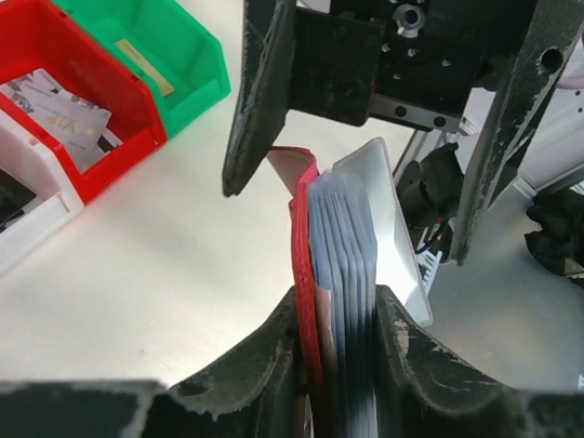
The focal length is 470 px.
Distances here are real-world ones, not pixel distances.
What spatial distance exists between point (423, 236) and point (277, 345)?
63.1cm

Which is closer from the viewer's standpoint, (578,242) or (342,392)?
(342,392)

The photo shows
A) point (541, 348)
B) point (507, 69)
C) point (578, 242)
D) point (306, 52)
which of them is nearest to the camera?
point (507, 69)

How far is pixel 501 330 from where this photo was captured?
0.70 metres

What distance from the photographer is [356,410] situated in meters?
0.11

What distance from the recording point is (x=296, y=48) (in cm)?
22.0

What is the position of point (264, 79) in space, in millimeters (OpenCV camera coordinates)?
(-10, -54, 184)

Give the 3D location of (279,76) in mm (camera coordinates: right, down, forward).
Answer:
(-5, -60, 199)

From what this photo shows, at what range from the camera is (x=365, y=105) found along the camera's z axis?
8.89 inches

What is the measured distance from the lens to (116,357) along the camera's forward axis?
454 mm

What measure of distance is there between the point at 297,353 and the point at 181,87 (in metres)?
0.56

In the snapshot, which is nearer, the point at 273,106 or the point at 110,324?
the point at 273,106

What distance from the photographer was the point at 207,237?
546 mm

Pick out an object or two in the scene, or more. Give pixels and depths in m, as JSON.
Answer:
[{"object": "card holder", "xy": [303, 222], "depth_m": 0.120}]

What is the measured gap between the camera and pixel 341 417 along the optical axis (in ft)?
0.36

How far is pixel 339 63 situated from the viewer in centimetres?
21.8

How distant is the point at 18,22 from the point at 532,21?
1.620 ft

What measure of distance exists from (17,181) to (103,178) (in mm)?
74
